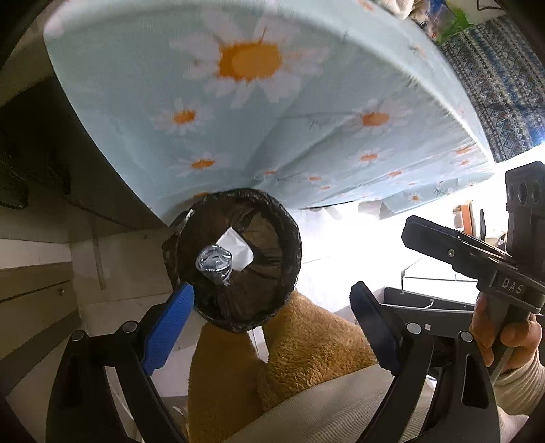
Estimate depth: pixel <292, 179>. Depth: 300 millimeters.
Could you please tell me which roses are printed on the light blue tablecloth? They're daisies, not roses.
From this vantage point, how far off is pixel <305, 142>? 172 millimeters, roughly.
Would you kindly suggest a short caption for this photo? Looking down beside a floral tablecloth
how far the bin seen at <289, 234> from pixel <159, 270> Best guess: 605 millimeters.
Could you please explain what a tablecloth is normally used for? It is normally used to cover and protect a table.
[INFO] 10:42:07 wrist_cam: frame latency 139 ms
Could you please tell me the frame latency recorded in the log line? The recorded frame latency is 139 ms.
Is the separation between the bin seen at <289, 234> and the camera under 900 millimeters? Yep
